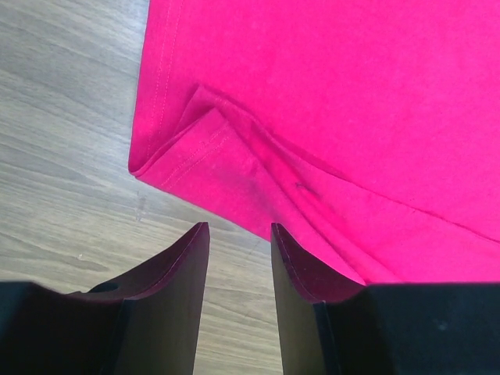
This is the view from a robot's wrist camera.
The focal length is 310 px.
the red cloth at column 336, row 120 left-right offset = 0.073 meters right
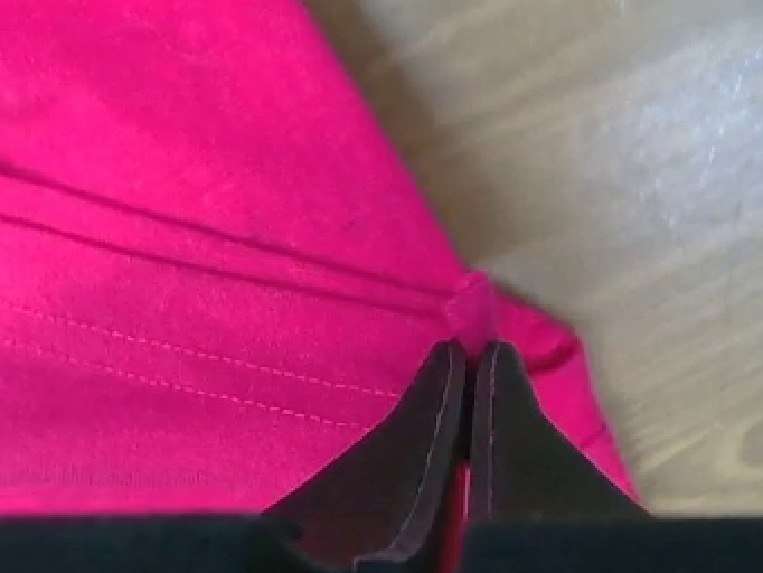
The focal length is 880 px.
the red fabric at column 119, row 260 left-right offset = 0.075 meters left
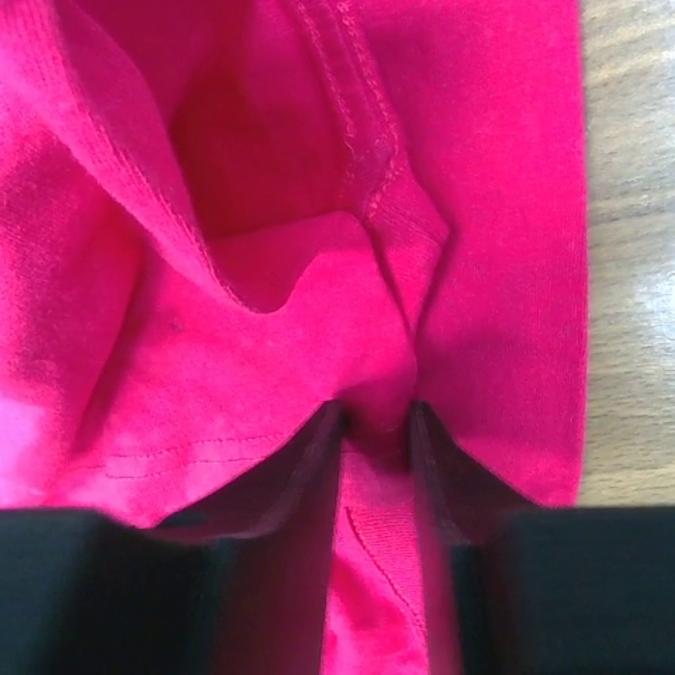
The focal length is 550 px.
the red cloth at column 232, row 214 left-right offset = 0.033 meters left
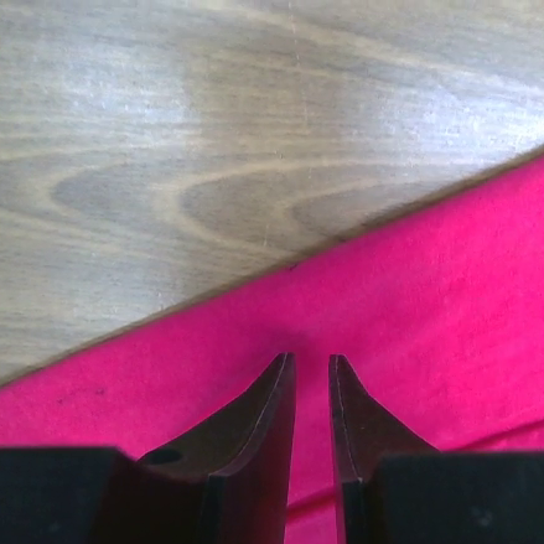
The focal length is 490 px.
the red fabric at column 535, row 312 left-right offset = 0.081 meters right
